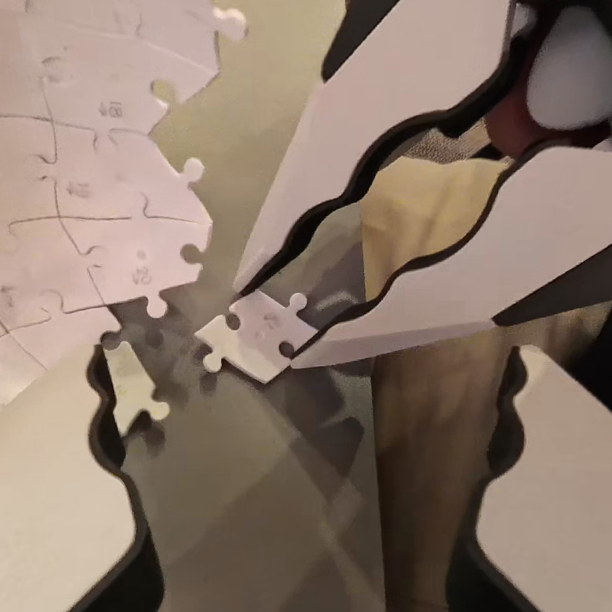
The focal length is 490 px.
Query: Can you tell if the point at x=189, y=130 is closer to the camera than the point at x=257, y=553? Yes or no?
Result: no
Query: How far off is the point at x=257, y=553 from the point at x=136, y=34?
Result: ~136 mm
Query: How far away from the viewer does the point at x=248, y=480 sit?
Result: ~145 mm
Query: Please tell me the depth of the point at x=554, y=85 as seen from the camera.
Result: ~122 mm
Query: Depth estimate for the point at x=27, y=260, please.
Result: ~131 mm
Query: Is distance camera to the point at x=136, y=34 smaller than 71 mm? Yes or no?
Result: no
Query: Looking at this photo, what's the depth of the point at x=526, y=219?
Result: ~113 mm
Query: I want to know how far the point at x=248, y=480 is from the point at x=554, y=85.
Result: ~130 mm
